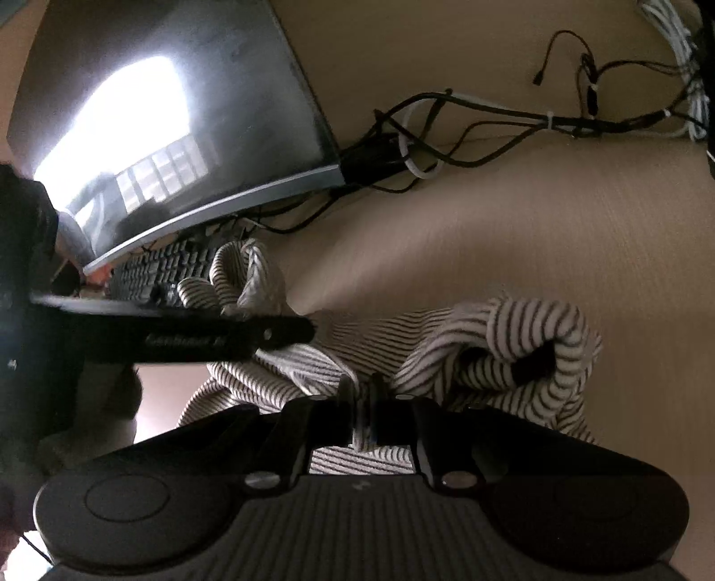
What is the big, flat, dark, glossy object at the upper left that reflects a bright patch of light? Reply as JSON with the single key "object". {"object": "monitor"}
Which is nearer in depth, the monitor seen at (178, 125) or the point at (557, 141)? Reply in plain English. The monitor seen at (178, 125), it seems.
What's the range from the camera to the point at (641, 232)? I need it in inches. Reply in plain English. It's 7.5 inches away.
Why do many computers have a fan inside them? The fan moves air through the computer to keep its parts from overheating.
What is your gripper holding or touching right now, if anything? My gripper is pinching a crumpled cloth with dark and light stripes.
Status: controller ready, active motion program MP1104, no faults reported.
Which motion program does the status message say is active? MP1104
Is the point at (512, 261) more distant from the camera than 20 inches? no
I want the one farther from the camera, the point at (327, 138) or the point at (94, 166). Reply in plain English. The point at (94, 166) is more distant.
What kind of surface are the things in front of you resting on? A light wood-coloured tabletop
